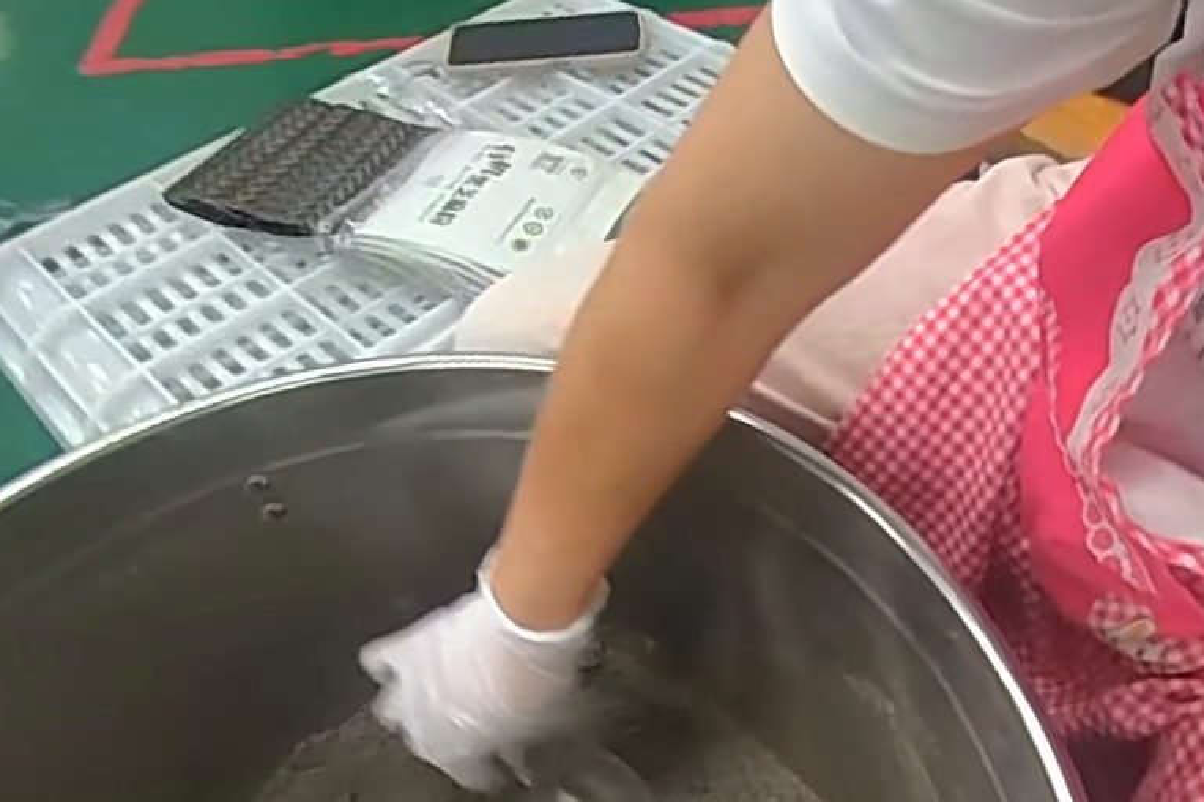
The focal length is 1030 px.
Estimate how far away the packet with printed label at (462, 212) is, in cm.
69.8
